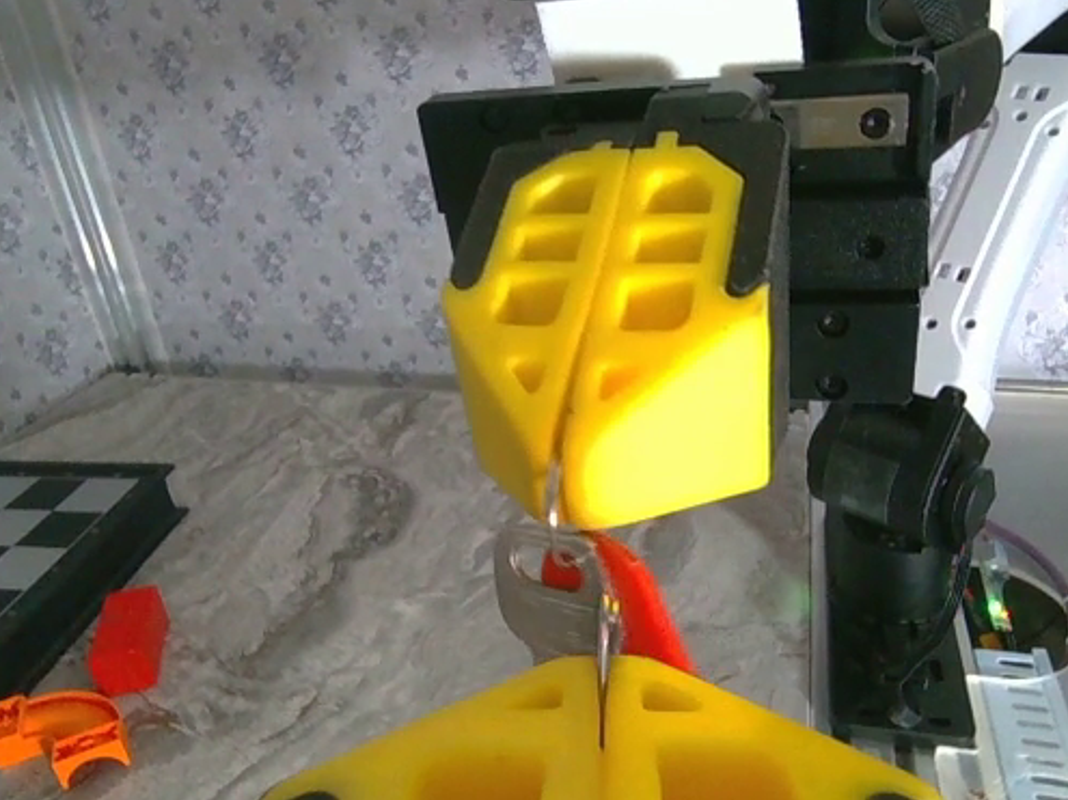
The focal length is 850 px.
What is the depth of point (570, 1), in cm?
16.5
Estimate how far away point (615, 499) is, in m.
0.114
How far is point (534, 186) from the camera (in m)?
0.142
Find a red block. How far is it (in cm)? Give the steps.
Position in the image: (124, 660)
Edges: (118, 695), (138, 587)
Apparent size = sqrt((138 - 118)**2 + (695 - 587)**2) = 110 px
Real size ~ 6.5 cm
Depth = focal length * real size / apparent size = 850 * 6.5 / 110 = 50.2 cm
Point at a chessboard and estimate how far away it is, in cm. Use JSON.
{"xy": [7, 553], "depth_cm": 54.0}
